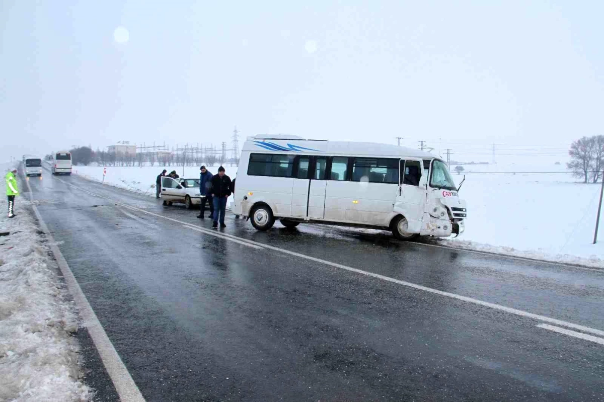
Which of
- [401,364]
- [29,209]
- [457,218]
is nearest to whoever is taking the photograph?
[401,364]

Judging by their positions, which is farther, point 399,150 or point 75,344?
point 399,150

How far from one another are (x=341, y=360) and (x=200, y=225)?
1073 centimetres

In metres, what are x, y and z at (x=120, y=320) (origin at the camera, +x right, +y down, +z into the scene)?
(-2.27, 1.49, 5.05)

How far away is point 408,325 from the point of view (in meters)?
4.86

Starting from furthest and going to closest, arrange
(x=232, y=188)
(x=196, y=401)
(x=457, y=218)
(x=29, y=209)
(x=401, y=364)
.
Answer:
1. (x=29, y=209)
2. (x=232, y=188)
3. (x=457, y=218)
4. (x=401, y=364)
5. (x=196, y=401)

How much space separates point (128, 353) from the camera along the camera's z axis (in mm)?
4102

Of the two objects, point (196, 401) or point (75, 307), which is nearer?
point (196, 401)

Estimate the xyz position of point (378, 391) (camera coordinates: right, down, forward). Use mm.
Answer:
(647, 1604, 3396)

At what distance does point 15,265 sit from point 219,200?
21.7 ft

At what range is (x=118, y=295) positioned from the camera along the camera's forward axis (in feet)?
19.8

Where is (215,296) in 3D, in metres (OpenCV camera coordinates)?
(-1.29, 1.42, 6.01)

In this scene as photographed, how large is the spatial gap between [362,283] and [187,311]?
9.47ft

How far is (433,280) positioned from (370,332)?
2.74 meters

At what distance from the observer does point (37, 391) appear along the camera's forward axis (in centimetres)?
323

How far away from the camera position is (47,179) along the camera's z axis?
46.3m

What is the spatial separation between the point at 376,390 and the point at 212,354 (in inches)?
66.2

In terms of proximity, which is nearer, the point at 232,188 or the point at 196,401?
the point at 196,401

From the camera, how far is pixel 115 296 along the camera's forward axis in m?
6.02

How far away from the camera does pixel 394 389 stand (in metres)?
3.43

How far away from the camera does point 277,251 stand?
9.41 metres

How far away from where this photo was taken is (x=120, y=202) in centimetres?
2270

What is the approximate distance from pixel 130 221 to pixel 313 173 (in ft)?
23.2
